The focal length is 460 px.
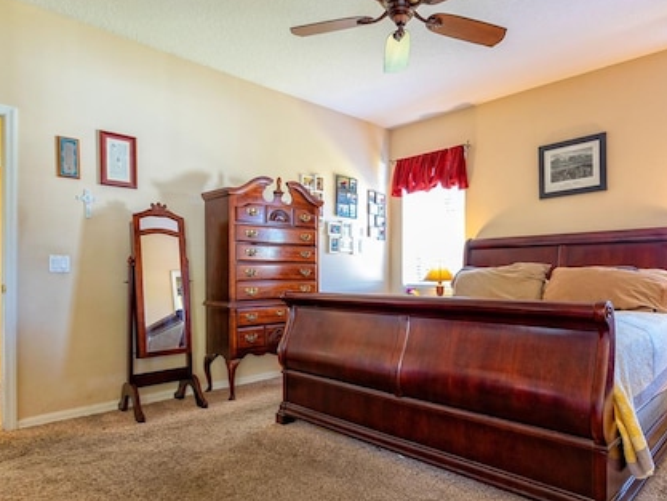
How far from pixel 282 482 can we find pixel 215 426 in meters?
1.06

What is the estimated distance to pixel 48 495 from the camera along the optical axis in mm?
2244

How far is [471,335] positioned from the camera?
2.10m

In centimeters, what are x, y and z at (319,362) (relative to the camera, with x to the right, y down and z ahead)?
(-8, 71, 286)

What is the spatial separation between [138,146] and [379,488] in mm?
3200

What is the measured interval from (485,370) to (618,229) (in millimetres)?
2494

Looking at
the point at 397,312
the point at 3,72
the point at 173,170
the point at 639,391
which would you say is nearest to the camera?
the point at 639,391

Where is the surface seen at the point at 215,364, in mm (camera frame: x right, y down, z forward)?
(-1037, 1035, 4243)

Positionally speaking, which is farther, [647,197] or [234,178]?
[234,178]

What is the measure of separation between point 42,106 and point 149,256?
122 cm

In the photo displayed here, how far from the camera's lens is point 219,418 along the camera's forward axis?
3306 mm

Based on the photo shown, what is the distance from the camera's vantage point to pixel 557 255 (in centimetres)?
382

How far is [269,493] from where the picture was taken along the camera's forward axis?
6.91 feet

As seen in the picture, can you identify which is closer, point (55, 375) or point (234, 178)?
point (55, 375)

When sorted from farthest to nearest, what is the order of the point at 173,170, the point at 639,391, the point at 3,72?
the point at 173,170 → the point at 3,72 → the point at 639,391

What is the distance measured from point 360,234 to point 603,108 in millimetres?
2782

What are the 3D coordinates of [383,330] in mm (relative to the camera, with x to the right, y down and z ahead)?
(291, 458, 2556)

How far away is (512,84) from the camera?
13.9 ft

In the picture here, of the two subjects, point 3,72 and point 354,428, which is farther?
point 3,72

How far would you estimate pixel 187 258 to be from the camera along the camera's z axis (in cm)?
413

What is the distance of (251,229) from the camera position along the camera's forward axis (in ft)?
13.0

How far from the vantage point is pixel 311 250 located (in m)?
4.37

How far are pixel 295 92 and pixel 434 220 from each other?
2.03 meters
